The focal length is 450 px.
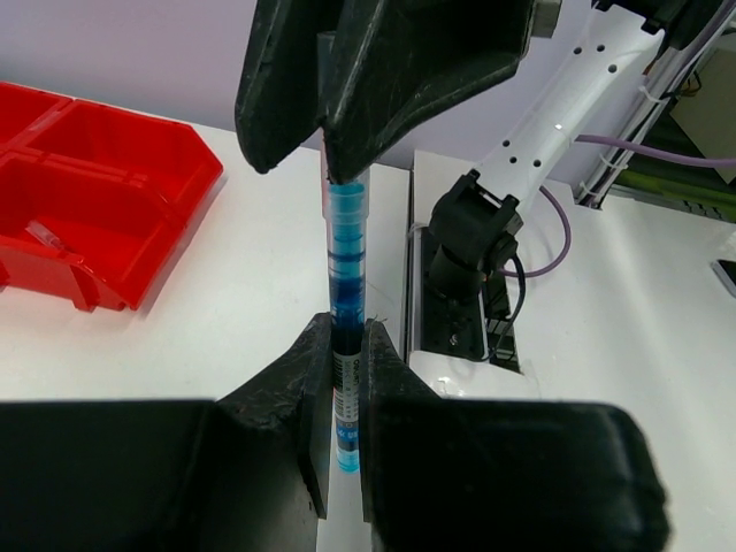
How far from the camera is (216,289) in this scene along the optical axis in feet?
1.60

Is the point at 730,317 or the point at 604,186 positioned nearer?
the point at 730,317

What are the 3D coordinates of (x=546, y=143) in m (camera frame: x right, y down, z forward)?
(0.163, -0.125, 0.409)

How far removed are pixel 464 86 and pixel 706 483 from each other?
523mm

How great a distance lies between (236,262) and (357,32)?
0.47 meters

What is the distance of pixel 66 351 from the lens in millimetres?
409

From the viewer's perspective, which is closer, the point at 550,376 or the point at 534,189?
the point at 534,189

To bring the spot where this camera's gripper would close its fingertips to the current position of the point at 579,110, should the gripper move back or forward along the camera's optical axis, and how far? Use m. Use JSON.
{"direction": "forward", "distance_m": 0.248}

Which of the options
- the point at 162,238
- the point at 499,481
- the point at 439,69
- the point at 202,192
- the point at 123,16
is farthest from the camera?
the point at 123,16

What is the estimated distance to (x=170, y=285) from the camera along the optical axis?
480mm

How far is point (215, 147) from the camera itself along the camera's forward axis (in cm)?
65.8

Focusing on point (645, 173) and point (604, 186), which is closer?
point (604, 186)

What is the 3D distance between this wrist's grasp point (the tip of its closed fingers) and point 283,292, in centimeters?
36.5

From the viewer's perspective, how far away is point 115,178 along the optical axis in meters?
0.46

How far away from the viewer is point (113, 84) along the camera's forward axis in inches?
27.15

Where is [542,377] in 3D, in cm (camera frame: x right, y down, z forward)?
(19.2, 10.7, 49.6)

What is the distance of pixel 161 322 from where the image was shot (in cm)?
44.8

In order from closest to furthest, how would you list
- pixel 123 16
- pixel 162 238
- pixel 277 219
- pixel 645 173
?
pixel 162 238, pixel 277 219, pixel 123 16, pixel 645 173

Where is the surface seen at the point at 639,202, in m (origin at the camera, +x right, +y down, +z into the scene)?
(0.475, -0.135, 0.783)

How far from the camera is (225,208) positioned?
575 mm

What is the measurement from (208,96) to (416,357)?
0.52 metres

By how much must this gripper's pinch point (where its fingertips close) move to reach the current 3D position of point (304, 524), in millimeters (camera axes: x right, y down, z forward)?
(-5, 25, -74)

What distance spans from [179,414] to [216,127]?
777 mm

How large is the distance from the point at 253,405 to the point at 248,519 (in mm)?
31

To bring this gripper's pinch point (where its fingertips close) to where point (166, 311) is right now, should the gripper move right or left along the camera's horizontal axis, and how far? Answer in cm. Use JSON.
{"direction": "left", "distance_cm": 19.9}

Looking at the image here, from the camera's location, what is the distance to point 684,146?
9.363 feet

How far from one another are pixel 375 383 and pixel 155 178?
0.58m
